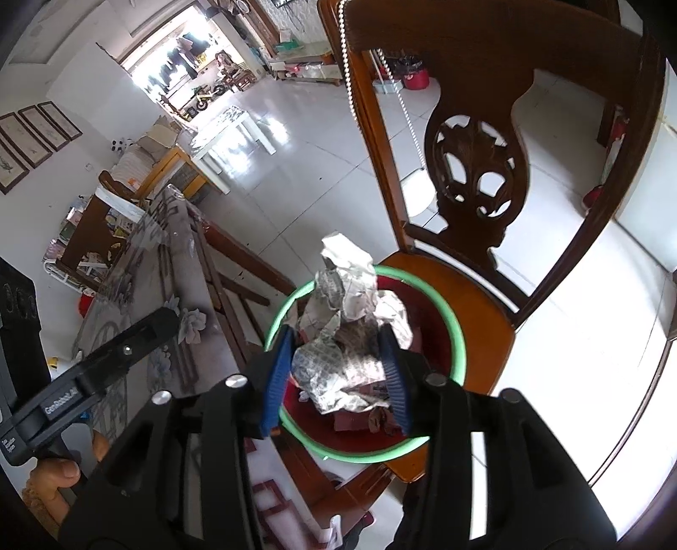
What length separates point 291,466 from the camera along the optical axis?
23.2 centimetres

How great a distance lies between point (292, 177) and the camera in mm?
1662

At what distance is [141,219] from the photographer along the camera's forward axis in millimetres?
623

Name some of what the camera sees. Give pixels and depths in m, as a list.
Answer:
- wooden chair seat [478,305]: 0.485 m

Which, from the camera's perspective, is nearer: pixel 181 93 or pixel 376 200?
pixel 376 200

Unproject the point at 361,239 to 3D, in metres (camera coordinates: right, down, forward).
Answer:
(0.116, -0.121, 1.195)

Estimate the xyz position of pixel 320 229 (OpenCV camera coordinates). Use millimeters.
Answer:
(-85, -182, 1328)

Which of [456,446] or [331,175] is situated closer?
[456,446]

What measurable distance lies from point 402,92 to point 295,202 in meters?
1.243

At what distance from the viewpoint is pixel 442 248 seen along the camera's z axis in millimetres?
494

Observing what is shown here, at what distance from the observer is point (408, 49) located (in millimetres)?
217

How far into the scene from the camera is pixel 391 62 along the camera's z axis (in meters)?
1.597

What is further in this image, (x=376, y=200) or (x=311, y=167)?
(x=311, y=167)

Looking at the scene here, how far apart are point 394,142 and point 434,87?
2.467ft

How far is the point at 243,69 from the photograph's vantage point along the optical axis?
3.553m

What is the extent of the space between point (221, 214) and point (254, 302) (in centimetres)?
93.8

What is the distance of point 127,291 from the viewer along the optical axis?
1.555 feet

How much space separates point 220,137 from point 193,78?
12.867ft
